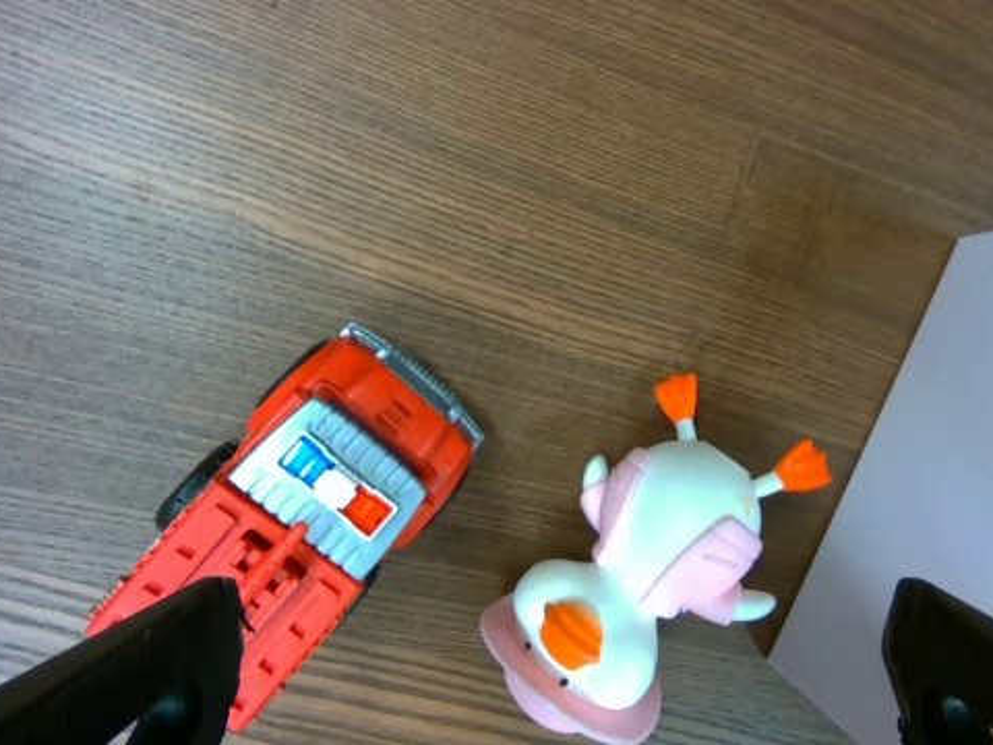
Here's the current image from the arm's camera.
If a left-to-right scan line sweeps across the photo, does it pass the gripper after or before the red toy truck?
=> After
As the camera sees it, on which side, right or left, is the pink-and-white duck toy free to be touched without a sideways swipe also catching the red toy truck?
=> Right
